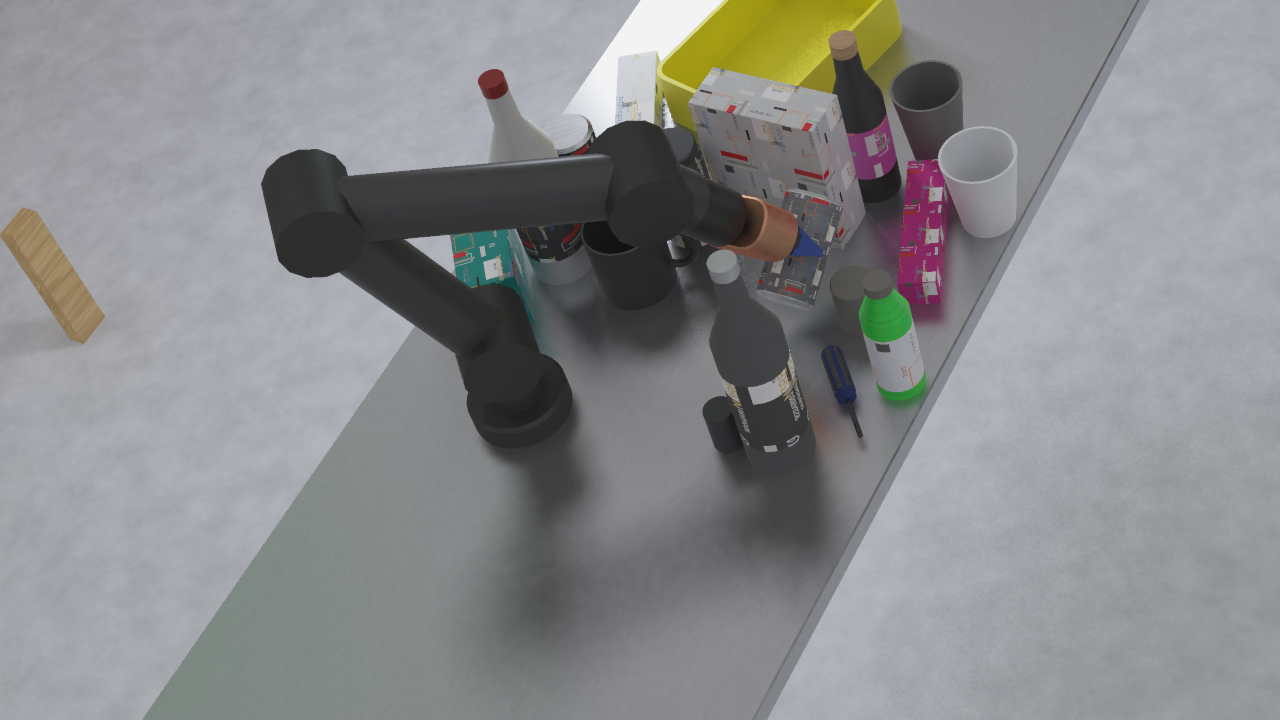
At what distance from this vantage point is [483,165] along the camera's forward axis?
2258 mm

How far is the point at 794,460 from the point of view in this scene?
7.817ft

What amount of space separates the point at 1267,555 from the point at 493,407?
1287 mm

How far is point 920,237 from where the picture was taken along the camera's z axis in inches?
98.78

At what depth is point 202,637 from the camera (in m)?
2.44

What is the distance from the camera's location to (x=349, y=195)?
222.6cm

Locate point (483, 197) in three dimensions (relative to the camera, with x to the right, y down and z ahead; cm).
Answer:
(-15.5, -16.1, 223.6)

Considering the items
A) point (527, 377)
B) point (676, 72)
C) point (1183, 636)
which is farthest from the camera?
point (1183, 636)

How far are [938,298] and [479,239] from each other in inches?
21.08

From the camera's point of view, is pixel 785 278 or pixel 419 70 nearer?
pixel 785 278

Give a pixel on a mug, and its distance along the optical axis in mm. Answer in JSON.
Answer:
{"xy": [632, 267], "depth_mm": 2540}

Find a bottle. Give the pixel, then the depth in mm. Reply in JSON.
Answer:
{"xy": [864, 121], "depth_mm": 2511}

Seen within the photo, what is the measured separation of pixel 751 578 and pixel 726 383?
203 millimetres

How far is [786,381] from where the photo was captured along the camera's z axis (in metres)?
2.30

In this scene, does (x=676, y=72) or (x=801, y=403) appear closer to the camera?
(x=801, y=403)

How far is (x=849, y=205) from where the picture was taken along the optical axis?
2.56 m

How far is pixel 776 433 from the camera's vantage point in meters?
2.34

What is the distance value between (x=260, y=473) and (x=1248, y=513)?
159.8 cm

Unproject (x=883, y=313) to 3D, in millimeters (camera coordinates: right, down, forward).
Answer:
(251, -48, 2322)
